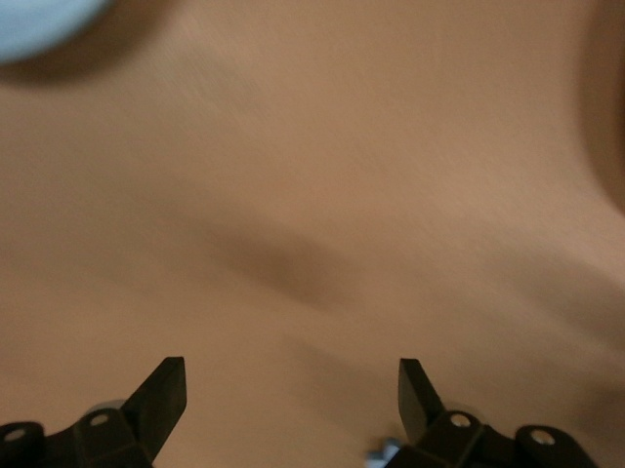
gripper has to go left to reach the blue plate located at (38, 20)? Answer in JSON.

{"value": true}

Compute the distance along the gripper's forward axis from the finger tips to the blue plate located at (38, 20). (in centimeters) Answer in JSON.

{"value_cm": 2.4}

